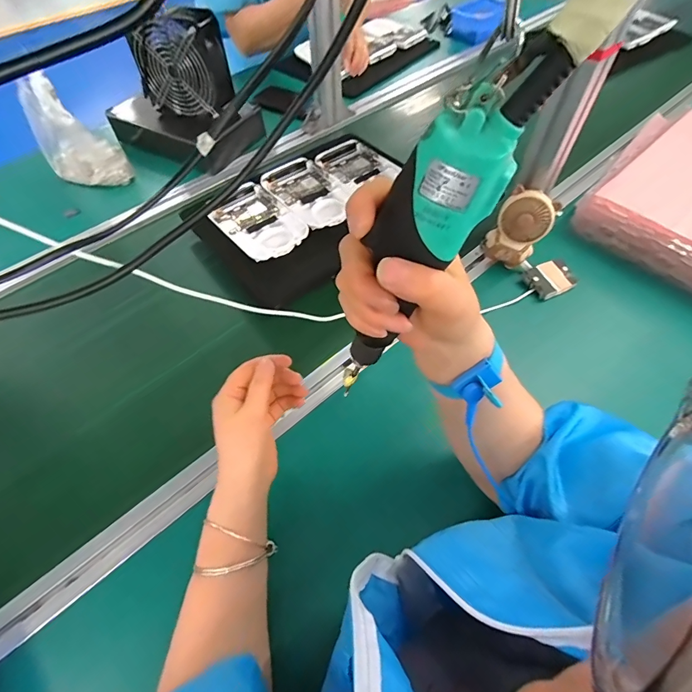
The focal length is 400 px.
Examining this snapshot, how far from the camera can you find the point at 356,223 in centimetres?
19.5

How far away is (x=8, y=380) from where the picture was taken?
585 mm

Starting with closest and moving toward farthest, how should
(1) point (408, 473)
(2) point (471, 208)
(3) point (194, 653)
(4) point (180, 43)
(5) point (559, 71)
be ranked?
(5) point (559, 71) → (2) point (471, 208) → (3) point (194, 653) → (1) point (408, 473) → (4) point (180, 43)

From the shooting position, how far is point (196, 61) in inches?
24.81

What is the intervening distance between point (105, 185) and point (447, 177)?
739 millimetres

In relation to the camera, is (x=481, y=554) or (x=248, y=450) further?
(x=248, y=450)

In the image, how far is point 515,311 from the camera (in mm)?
579

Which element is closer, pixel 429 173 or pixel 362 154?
pixel 429 173

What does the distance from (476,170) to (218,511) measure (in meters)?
0.312

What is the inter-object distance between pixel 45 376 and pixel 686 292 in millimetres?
928

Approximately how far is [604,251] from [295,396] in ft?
1.683

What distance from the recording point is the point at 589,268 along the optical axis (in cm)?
57.9

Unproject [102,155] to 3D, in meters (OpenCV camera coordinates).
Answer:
(-0.419, -0.328, 0.692)

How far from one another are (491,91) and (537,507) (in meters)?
0.321

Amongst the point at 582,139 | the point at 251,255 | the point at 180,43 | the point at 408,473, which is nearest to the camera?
the point at 408,473

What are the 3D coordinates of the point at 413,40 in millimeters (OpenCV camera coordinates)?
(153, -694, 913)

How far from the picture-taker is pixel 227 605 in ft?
1.033

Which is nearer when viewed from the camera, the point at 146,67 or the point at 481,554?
the point at 481,554

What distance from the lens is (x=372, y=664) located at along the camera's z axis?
0.207m

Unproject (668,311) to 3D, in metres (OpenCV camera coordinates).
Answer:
(0.437, -0.046, 0.544)

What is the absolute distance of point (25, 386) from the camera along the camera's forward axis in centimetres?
58.7

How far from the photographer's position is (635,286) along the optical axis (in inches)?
21.81

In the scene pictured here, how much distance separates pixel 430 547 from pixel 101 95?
44.34 inches
